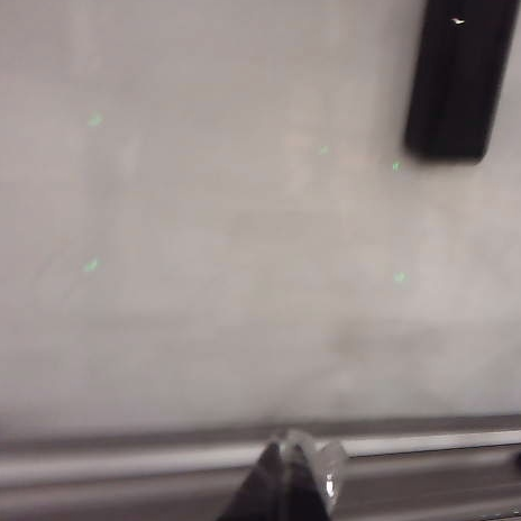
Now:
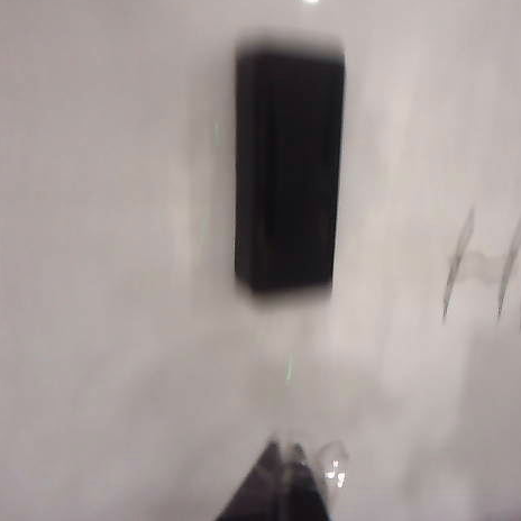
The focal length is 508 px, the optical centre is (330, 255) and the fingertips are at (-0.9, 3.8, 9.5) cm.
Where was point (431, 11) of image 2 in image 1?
out of view
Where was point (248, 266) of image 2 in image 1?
[420, 130]
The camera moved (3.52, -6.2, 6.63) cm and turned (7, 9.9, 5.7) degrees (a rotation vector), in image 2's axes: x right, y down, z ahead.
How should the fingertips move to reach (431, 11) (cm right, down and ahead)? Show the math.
Match in image 1: out of view, so can't triangulate
Estimated depth ≈ 28.7 cm
Right of the camera ≈ 5.7 cm
Down from the camera ≈ -13.6 cm
Offset = (right, down, depth) - fingertips = (5.7, -13.6, 28.7) - (-0.9, 3.8, 9.5) = (6.6, -17.4, 19.2) cm
Is that point where the fingertips would close? no
